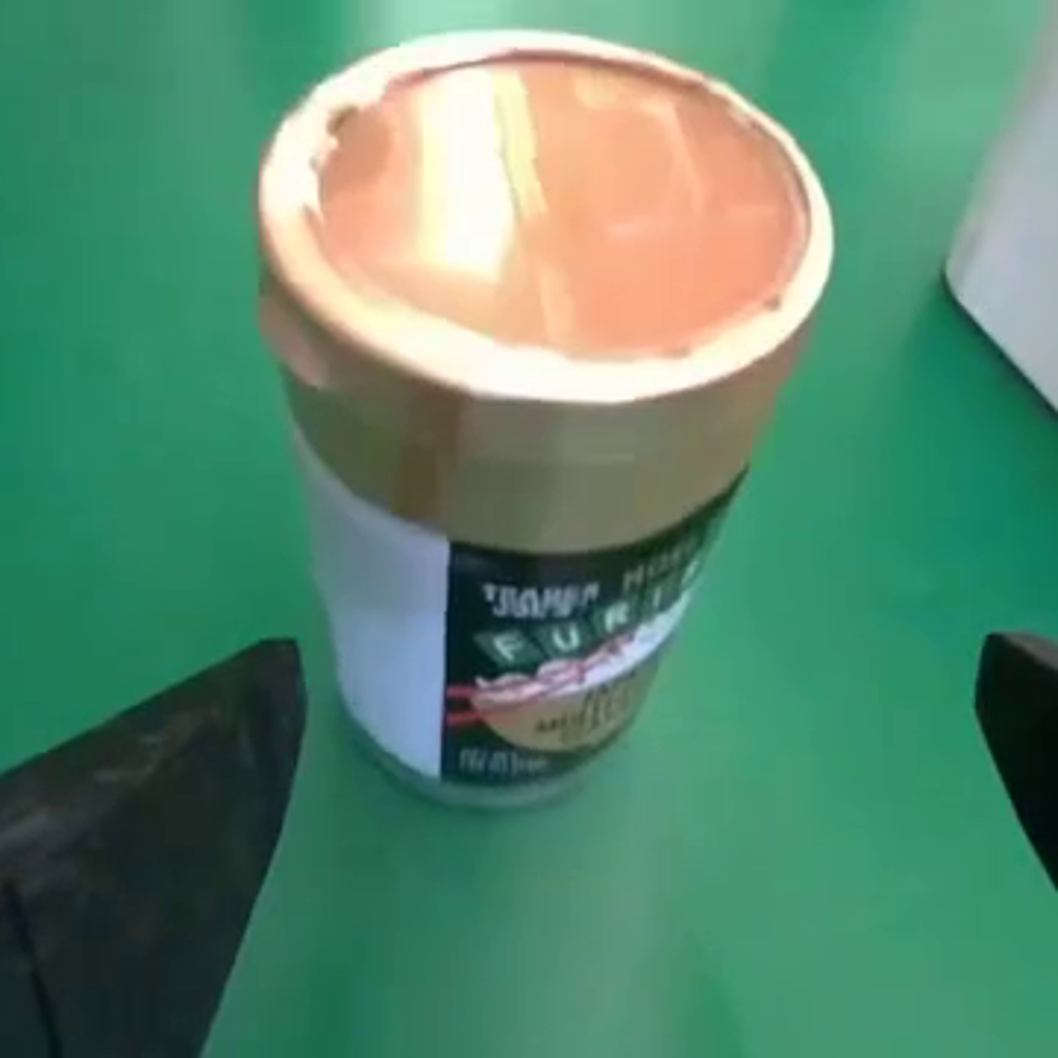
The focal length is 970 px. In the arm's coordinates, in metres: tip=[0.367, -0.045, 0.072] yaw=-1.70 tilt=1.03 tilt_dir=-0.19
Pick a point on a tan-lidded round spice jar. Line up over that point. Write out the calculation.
Tan-lidded round spice jar: at (539, 383)
Where the gripper would land: (559, 894)
Offset right in the picture ≈ -0.014 m
Offset up in the picture ≈ 0.007 m
Picture right, in the arm's axes = (cos(yaw), sin(yaw)) = (cos(-1.70), sin(-1.70)) = (-0.129, -0.992)
Picture up, in the arm's axes = (-sin(yaw), cos(yaw)) = (0.992, -0.129)
Move = offset right × picture right + offset up × picture up = -0.014 × (-0.129, -0.992) + 0.007 × (0.992, -0.129) = (0.009, 0.013) m
Goal = tip + move = (0.367, -0.045) + (0.009, 0.013) = (0.376, -0.032) m
Length of the move = √(0.009² + 0.013²) = 0.016 m
Lined up before moving (within 0.02 m)? 0.016 < 0.02, so yes
